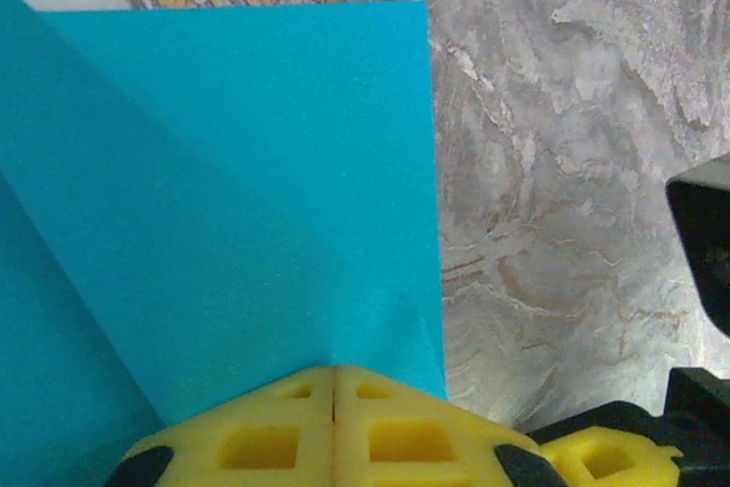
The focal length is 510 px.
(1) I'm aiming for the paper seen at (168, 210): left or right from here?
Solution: Left.
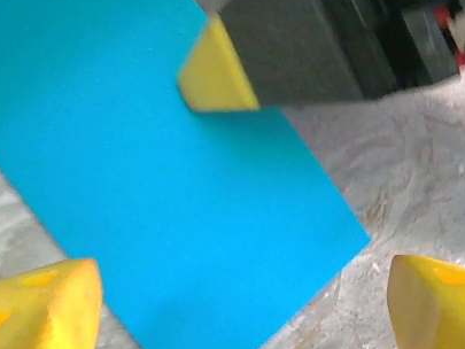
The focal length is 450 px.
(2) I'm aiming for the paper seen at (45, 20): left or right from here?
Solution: Left.
